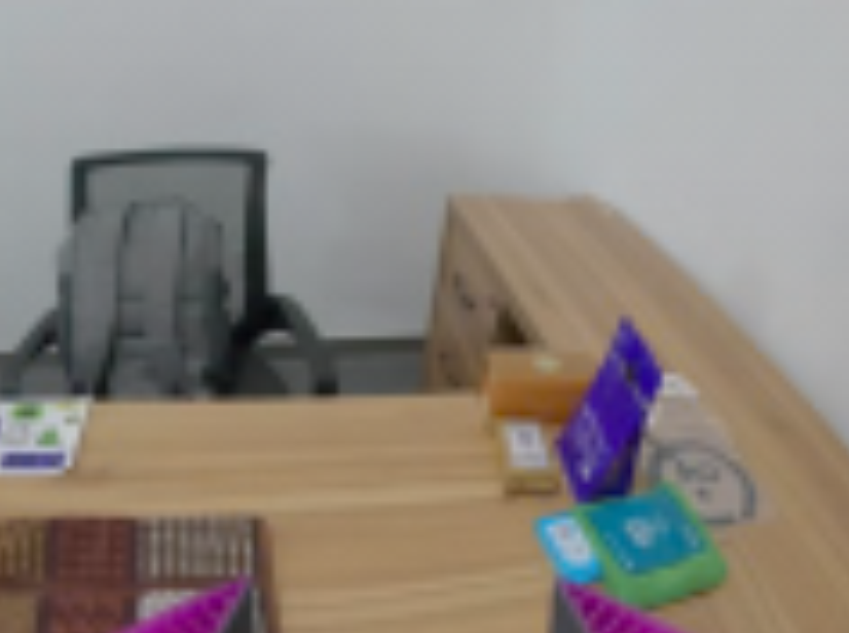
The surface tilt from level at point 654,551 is 6°.
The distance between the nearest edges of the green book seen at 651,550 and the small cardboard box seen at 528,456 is 5.7 centimeters.
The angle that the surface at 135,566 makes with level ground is 2°.
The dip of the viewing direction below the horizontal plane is 31°.
